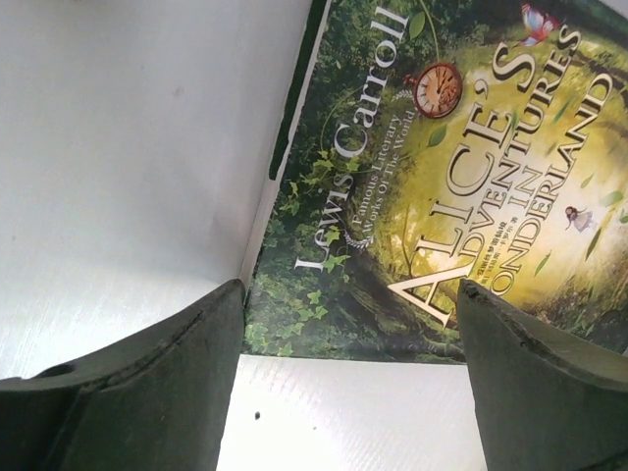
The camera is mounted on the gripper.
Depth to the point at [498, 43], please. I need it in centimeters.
About 12.9 centimeters.
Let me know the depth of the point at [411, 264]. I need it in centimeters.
About 15.1 centimeters.
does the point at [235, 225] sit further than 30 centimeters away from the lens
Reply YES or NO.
NO.
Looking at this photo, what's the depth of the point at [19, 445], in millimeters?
About 56 millimeters.
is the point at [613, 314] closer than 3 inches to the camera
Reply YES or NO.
NO.
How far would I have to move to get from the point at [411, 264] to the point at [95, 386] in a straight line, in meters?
About 0.110 meters.
